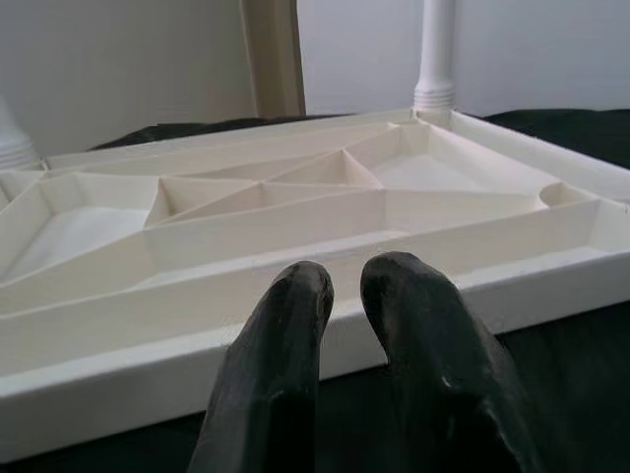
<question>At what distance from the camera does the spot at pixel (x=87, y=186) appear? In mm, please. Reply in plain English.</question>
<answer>It's about 308mm away.</answer>
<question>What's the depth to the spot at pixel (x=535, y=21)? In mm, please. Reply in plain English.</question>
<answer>463mm from the camera.</answer>
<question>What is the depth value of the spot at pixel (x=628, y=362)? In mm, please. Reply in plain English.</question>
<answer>153mm.</answer>
